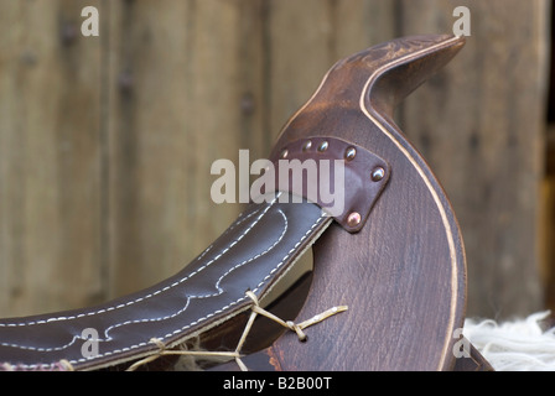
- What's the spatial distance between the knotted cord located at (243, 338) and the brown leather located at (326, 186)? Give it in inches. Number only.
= 4.7
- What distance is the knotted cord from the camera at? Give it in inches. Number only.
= 23.0
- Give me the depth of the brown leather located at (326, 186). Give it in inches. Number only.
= 24.6
